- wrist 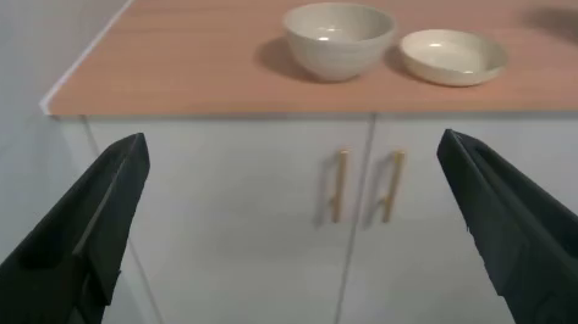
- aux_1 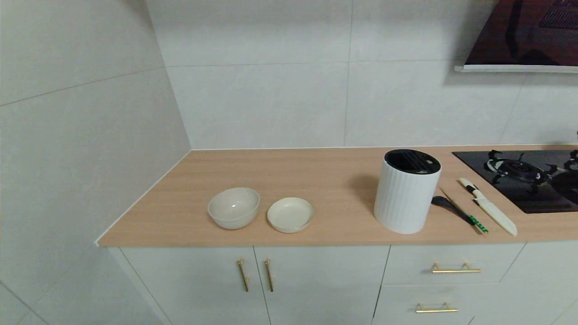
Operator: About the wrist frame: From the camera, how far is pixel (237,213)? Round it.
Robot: 58 centimetres.
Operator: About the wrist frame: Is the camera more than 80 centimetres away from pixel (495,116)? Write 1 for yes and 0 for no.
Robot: 0
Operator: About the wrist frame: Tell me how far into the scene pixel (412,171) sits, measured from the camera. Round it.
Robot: 53 centimetres.
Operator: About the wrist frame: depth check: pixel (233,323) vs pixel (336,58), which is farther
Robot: Pixel (233,323).
